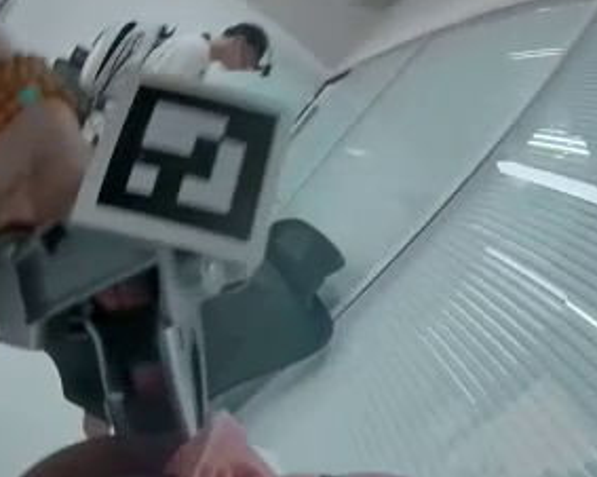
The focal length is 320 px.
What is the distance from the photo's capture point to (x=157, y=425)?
10.0 centimetres

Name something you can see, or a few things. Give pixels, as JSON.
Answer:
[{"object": "reddish-brown bowl", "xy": [62, 473]}]

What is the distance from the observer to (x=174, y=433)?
10.1 centimetres

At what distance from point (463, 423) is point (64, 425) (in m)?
0.58

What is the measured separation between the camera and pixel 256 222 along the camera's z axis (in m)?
0.10

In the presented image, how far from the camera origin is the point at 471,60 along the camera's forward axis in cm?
111.0

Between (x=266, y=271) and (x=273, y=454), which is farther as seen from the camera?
(x=266, y=271)

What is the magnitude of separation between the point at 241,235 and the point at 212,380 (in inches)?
32.50

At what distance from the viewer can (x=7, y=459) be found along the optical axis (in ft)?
0.69

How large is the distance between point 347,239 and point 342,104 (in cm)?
149.9

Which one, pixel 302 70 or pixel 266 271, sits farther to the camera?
pixel 302 70

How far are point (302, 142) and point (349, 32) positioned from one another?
1.76 m

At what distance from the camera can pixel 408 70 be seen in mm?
1576

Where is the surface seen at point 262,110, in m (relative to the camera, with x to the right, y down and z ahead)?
(-0.012, -0.047, 0.117)

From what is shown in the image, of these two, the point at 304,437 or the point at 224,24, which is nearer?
the point at 304,437

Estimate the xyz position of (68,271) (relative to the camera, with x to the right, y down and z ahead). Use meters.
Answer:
(-0.076, 0.008, 0.089)

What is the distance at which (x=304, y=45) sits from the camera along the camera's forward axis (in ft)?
10.71

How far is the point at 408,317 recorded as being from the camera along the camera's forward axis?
25.28 inches
